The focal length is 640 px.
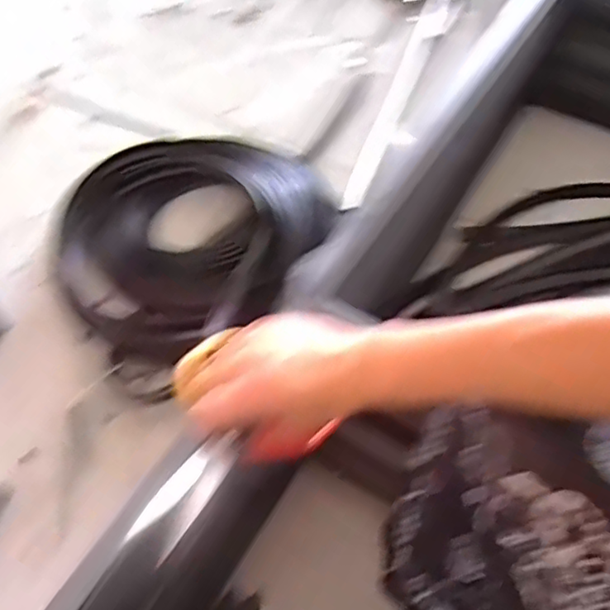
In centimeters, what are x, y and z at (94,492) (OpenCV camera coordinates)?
(-29.8, 26.5, 90.0)

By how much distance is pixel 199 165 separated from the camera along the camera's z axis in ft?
3.91

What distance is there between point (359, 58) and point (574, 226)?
2.324ft

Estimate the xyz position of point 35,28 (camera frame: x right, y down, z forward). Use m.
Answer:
(-0.863, -0.887, 2.041)

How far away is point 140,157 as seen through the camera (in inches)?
48.80

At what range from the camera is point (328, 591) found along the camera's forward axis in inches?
32.13

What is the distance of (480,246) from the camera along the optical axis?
1.18m

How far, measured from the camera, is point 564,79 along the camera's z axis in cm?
128.0

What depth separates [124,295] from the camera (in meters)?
1.11

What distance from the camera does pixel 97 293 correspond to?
3.635 ft

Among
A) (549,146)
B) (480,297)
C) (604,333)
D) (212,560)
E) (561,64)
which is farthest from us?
(549,146)

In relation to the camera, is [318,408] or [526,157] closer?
[318,408]

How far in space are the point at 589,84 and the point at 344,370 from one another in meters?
1.14

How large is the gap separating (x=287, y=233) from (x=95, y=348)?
0.37 m

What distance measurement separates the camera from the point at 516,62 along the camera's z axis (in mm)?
1056

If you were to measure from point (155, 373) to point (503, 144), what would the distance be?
0.97m

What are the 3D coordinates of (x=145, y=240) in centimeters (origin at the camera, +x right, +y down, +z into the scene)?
(-28.5, -11.6, 113.8)

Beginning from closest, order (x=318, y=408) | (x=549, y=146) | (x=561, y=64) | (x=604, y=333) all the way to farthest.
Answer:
1. (x=604, y=333)
2. (x=318, y=408)
3. (x=561, y=64)
4. (x=549, y=146)

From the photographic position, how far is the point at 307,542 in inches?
33.27

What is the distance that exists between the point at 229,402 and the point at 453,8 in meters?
1.50

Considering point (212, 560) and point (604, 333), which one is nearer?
point (604, 333)

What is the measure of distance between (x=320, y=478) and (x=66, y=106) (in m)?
0.97

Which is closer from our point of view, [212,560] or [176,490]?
[176,490]
